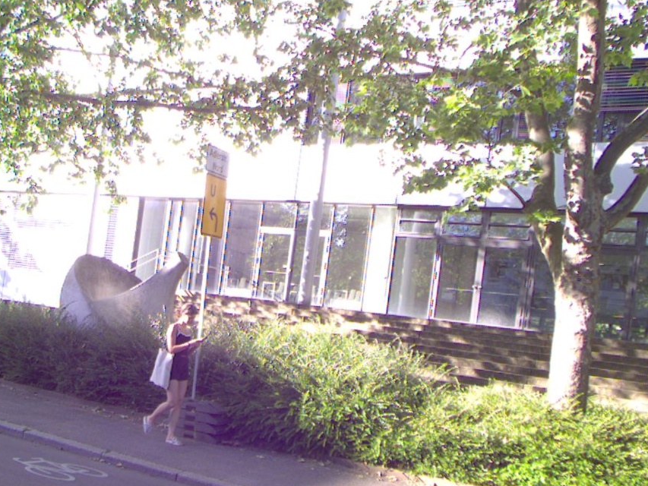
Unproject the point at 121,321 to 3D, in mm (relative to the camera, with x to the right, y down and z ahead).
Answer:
(-3022, 1127, 10900)

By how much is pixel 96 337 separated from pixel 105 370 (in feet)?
2.50

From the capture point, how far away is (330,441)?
8.69m

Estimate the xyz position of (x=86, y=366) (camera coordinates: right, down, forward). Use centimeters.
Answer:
(-332, 166, 1009)

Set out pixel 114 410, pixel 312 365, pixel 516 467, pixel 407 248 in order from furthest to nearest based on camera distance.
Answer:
pixel 407 248 > pixel 114 410 > pixel 312 365 > pixel 516 467

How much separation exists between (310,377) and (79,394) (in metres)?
3.58

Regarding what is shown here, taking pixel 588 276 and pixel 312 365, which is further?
pixel 312 365

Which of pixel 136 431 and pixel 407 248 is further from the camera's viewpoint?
pixel 407 248

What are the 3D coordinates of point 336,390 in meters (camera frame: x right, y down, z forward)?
(0.14, 1.68, 8.86)

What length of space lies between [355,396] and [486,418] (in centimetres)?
145

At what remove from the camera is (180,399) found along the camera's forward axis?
8611 mm

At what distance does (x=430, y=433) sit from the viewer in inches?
331

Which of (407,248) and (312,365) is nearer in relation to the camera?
(312,365)

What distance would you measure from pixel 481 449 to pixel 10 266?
25.1 metres

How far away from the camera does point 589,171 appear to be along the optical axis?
8537mm

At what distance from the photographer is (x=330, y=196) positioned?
2345 centimetres

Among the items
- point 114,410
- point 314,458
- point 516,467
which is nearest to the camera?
point 516,467

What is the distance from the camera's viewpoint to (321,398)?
29.0 ft

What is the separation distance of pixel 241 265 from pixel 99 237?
7.98 metres

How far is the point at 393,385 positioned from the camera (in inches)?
362

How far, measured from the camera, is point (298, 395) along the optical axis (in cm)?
894

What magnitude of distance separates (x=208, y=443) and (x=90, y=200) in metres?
20.5

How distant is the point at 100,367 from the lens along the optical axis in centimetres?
1010
